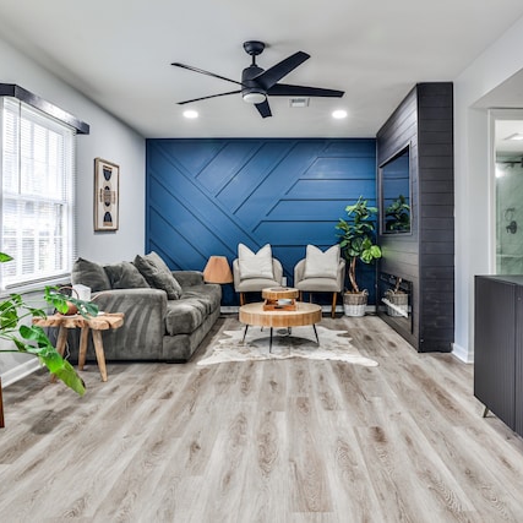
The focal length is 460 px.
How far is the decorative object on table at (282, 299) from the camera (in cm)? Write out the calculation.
Endpoints: (262, 297), (298, 297)
Actual span: about 37.3 cm
Span in the image = 298 - 262 = 36 px
Distance from the camera = focal length * actual span / span in the image = 460 * 37.3 / 36 = 476.6 cm
